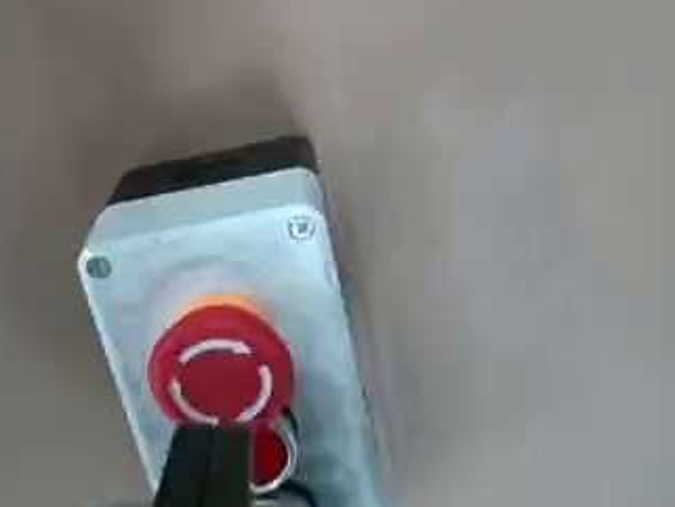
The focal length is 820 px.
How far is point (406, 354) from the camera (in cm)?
30.7
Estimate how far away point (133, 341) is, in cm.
22.8
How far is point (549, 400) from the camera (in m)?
0.314
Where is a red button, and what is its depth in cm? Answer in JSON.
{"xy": [221, 367], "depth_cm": 21.4}
